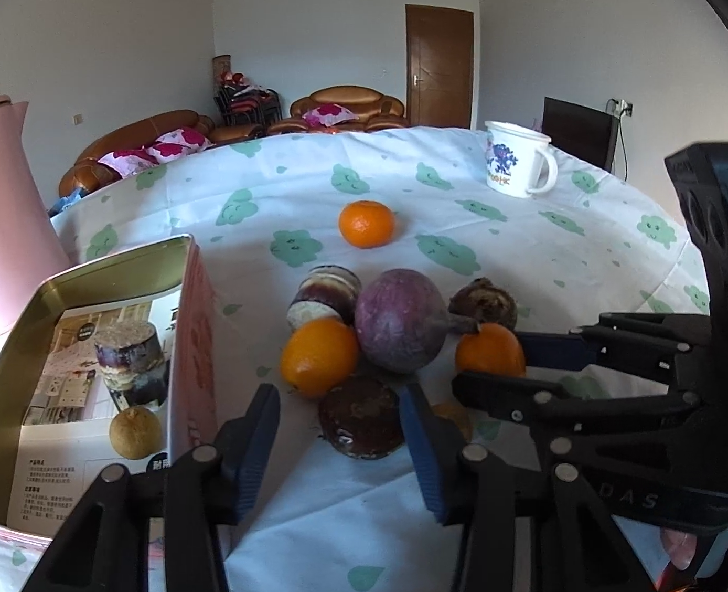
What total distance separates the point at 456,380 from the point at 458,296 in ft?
0.206

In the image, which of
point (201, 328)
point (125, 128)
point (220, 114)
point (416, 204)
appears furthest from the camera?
point (220, 114)

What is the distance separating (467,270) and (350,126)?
325.2cm

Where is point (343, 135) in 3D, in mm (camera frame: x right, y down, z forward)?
(-26, -229, 418)

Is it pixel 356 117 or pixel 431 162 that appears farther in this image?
pixel 356 117

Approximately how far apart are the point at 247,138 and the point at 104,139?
1.481 m

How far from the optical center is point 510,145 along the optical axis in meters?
0.364

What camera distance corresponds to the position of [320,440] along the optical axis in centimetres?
13.6

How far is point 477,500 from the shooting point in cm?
5.9

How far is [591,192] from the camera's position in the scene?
1.281ft

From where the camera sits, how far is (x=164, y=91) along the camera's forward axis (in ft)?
8.196

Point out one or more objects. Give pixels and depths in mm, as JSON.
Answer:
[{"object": "dark round fruit", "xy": [363, 417], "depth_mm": 118}, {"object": "white mug", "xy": [517, 165], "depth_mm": 375}, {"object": "small brown fruit", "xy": [136, 433], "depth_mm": 109}, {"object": "lone orange", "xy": [366, 224], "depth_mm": 254}, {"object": "dark cut cylinder fruit", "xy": [129, 362], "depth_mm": 121}, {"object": "pink tin box", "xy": [190, 320], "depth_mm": 143}]

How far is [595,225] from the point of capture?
34.7 centimetres

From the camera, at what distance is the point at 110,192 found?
299 millimetres

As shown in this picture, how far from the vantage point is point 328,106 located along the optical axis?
3.131 meters

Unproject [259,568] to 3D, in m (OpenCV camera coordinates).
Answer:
(-0.038, 0.105, 0.086)

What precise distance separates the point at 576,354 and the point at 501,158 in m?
0.344

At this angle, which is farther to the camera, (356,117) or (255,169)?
(356,117)
